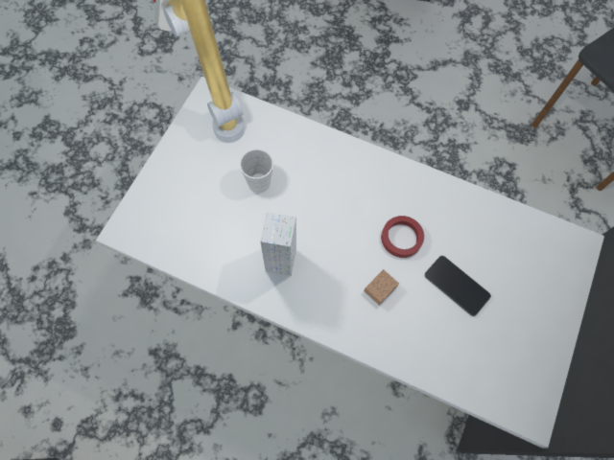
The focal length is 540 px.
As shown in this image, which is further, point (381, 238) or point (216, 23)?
point (216, 23)

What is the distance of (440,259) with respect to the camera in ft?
4.485

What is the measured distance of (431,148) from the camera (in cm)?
234.0

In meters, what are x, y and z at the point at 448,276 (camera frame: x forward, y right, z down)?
(1.351, 0.351, 0.115)

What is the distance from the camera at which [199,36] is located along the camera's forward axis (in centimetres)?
119.4

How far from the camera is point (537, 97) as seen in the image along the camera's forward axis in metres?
2.448

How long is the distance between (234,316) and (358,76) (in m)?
1.220

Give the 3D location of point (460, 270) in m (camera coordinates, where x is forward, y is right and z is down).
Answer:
(1.357, 0.381, 0.102)

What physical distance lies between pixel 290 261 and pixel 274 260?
0.125 feet

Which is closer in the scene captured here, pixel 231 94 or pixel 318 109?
pixel 231 94

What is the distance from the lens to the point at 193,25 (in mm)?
1169

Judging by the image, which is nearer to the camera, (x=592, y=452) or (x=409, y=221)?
(x=592, y=452)

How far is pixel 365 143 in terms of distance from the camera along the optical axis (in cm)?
149.8

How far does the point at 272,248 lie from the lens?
1.187 meters

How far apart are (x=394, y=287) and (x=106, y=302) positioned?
123.3cm

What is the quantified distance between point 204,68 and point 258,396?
1.185 metres

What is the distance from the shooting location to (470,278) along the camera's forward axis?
4.428 feet
